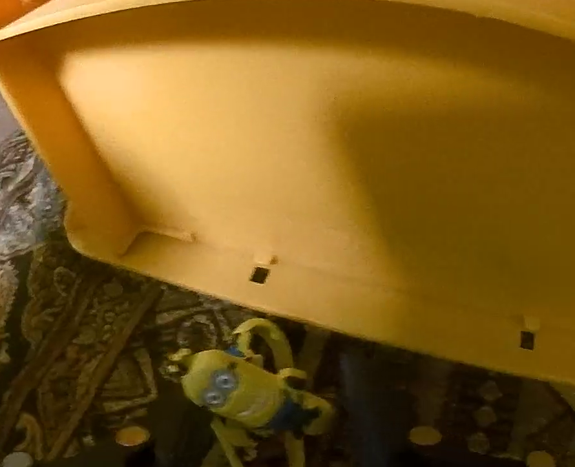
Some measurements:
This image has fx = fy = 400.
Q: what is distance between the surface at (563, 376) and the small yellow minion toy at (252, 393)
A: 145 mm B: 67 mm C: 212 mm D: 98 mm
A: D
Q: what is distance between the surface at (157, 461) and the surface at (574, 373)
A: 579 mm B: 124 mm C: 268 mm
A: B
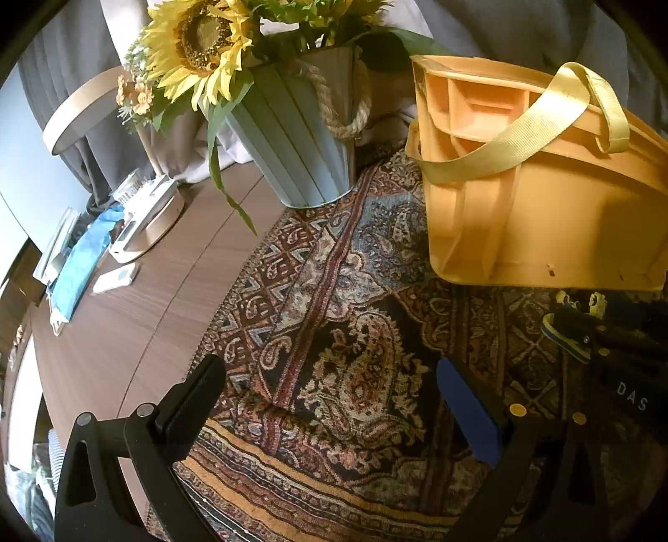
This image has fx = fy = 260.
Q: what is distance between the wooden table at (125, 325) and the patterned cloth at (334, 333)
A: 270 mm B: 641 mm C: 417 mm D: 988 mm
A: A
Q: what is distance between the grey bucket at (301, 146) and the yellow plastic basket at (542, 217)
A: 199 mm B: 137 mm C: 290 mm
A: A
